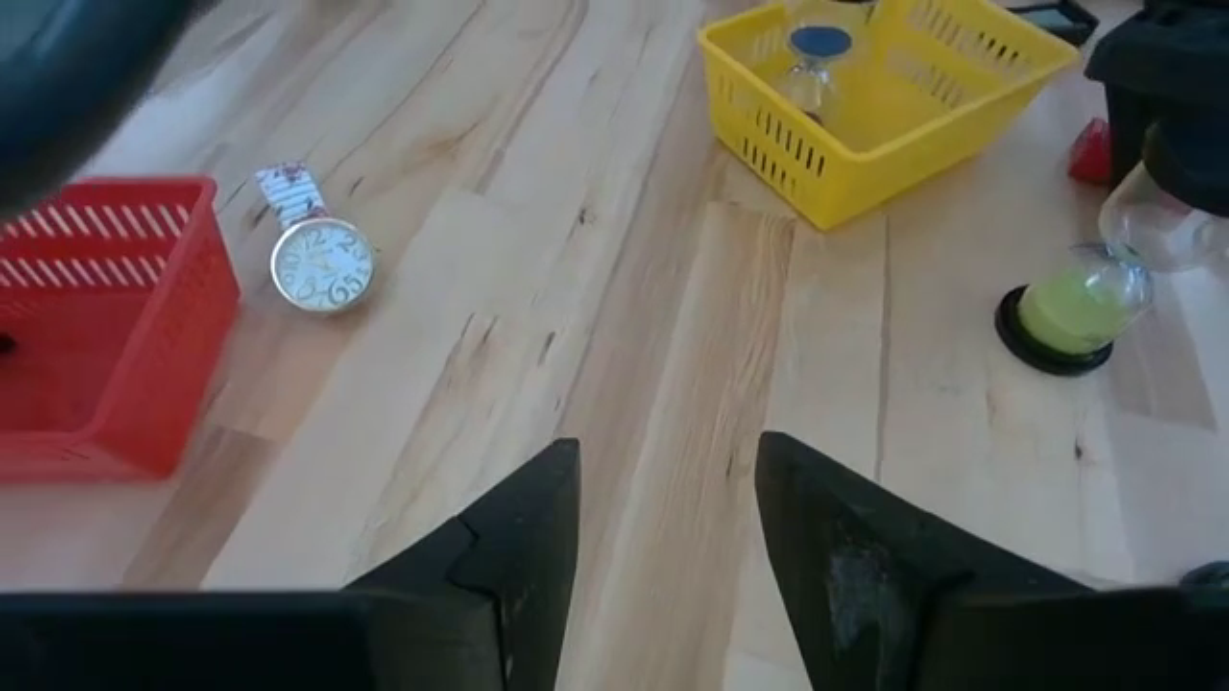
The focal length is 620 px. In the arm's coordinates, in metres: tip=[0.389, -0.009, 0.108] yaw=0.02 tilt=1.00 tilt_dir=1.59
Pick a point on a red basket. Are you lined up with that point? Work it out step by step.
Red basket: at (118, 277)
Spot straight below the gripper: (647, 625)
Error right in the picture ≈ -0.224 m
Error up in the picture ≈ 0.133 m
Picture right, in the arm's axes = (cos(yaw), sin(yaw)) = (cos(0.02), sin(0.02)) = (1.000, 0.020)
Picture up, in the arm's axes = (-sin(yaw), cos(yaw)) = (-0.020, 1.000)
Move = error right × picture right + error up × picture up = -0.224 × (1.000, 0.020) + 0.133 × (-0.020, 1.000) = (-0.227, 0.129) m
Target = tip + move = (0.389, -0.009) + (-0.227, 0.129) = (0.162, 0.120) m
Distance to move = √((-0.227)² + 0.129²) = 0.261 m
Lined up (within 0.02 m)? 0.261 ≥ 0.02, so no
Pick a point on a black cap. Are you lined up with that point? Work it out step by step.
Black cap: at (1187, 141)
Spot straight below the gripper: (647, 625)
Error right in the picture ≈ 0.164 m
Error up in the picture ≈ 0.115 m
Picture right, in the arm's axes = (cos(yaw), sin(yaw)) = (cos(0.02), sin(0.02)) = (1.000, 0.020)
Picture up, in the arm's axes = (-sin(yaw), cos(yaw)) = (-0.020, 1.000)
Move = error right × picture right + error up × picture up = 0.164 × (1.000, 0.020) + 0.115 × (-0.020, 1.000) = (0.162, 0.118) m
Target = tip + move = (0.389, -0.009) + (0.162, 0.118) = (0.551, 0.109) m
Distance to move = √(0.162² + 0.118²) = 0.200 m
Lined up (within 0.02 m)? 0.200 ≥ 0.02, so no
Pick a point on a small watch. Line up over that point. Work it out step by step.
Small watch: at (321, 262)
Spot straight below the gripper: (647, 625)
Error right in the picture ≈ -0.134 m
Error up in the picture ≈ 0.135 m
Picture right, in the arm's axes = (cos(yaw), sin(yaw)) = (cos(0.02), sin(0.02)) = (1.000, 0.020)
Picture up, in the arm's axes = (-sin(yaw), cos(yaw)) = (-0.020, 1.000)
Move = error right × picture right + error up × picture up = -0.134 × (1.000, 0.020) + 0.135 × (-0.020, 1.000) = (-0.137, 0.132) m
Target = tip + move = (0.389, -0.009) + (-0.137, 0.132) = (0.252, 0.123) m
Distance to move = √((-0.137)² + 0.132²) = 0.190 m
Lined up already (within 0.02 m)? 0.190 ≥ 0.02, so no
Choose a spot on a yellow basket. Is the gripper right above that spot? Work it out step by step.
Yellow basket: at (953, 66)
Spot straight below the gripper: (647, 625)
Error right in the picture ≈ 0.173 m
Error up in the picture ≈ 0.277 m
Picture right, in the arm's axes = (cos(yaw), sin(yaw)) = (cos(0.02), sin(0.02)) = (1.000, 0.020)
Picture up, in the arm's axes = (-sin(yaw), cos(yaw)) = (-0.020, 1.000)
Move = error right × picture right + error up × picture up = 0.173 × (1.000, 0.020) + 0.277 × (-0.020, 1.000) = (0.167, 0.280) m
Target = tip + move = (0.389, -0.009) + (0.167, 0.280) = (0.556, 0.271) m
Distance to move = √(0.167² + 0.280²) = 0.326 m
Lined up (within 0.02 m)? 0.326 ≥ 0.02, so no
